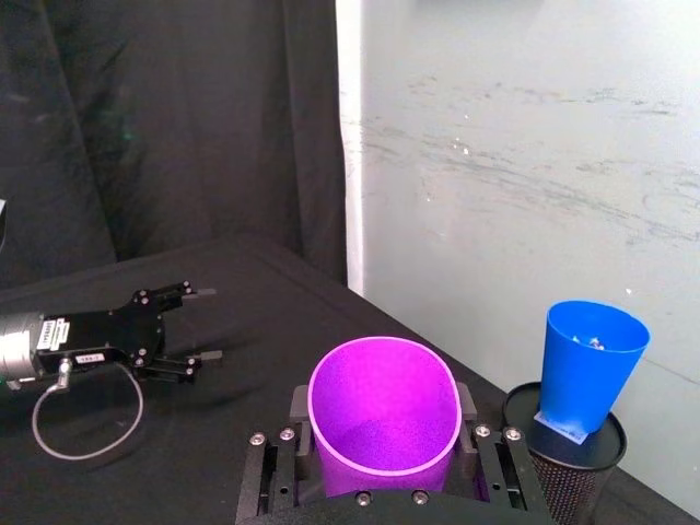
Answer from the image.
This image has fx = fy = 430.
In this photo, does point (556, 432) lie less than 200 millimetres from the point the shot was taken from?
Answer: no
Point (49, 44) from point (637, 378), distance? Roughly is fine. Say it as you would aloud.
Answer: one thousand four millimetres
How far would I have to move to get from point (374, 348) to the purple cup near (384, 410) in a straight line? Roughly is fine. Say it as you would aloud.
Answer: twenty-eight millimetres
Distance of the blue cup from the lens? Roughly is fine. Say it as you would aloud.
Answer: two hundred seventy-seven millimetres
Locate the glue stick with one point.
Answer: not found
